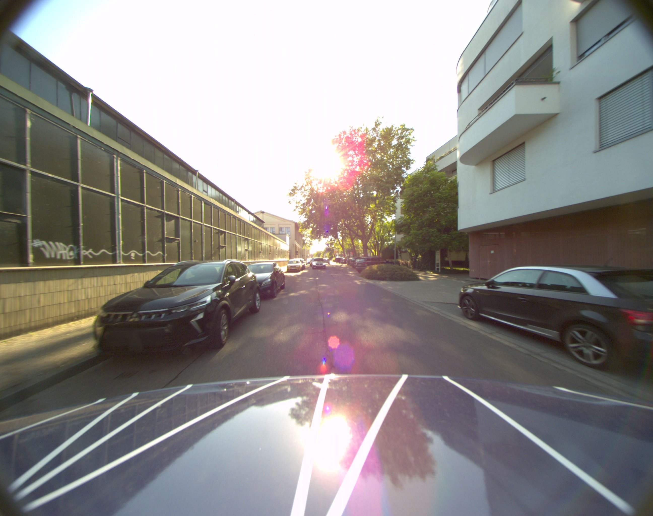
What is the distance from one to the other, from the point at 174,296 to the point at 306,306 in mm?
4446

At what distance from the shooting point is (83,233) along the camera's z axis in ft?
18.0

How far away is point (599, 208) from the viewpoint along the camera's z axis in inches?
283

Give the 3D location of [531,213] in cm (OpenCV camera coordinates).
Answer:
(779, -180, 877)

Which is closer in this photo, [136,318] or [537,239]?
[136,318]

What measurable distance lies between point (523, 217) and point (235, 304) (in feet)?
35.9

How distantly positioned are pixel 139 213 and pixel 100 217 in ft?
4.54

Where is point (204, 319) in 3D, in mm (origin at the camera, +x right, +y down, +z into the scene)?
(-1914, 910, 3563)

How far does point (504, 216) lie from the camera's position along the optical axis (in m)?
10.1

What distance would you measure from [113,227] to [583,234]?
1542 centimetres

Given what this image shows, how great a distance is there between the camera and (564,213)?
7888mm

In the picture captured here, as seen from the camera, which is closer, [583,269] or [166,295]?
[166,295]

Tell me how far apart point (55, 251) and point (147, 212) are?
307cm

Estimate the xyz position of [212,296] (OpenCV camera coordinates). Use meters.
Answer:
(-2.08, 0.65, 4.14)

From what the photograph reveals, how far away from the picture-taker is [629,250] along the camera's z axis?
23.3ft

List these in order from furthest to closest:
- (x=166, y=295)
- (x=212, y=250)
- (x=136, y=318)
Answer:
1. (x=212, y=250)
2. (x=166, y=295)
3. (x=136, y=318)

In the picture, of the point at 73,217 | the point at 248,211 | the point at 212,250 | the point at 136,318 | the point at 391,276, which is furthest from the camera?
the point at 248,211

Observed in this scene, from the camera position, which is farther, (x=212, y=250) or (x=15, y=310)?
(x=212, y=250)

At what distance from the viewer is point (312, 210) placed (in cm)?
3122

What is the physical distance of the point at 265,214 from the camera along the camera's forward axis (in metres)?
61.0

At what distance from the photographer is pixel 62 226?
5.06m

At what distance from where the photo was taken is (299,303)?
28.0 ft

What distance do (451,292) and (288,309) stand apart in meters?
7.76
